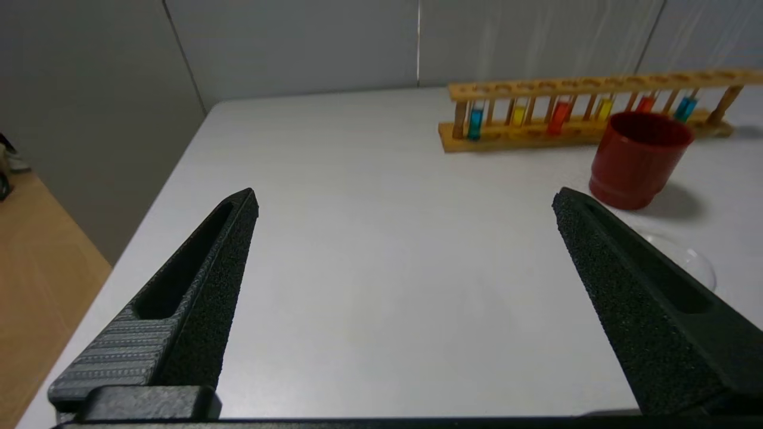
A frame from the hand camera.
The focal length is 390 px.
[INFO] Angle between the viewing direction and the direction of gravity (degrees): 47
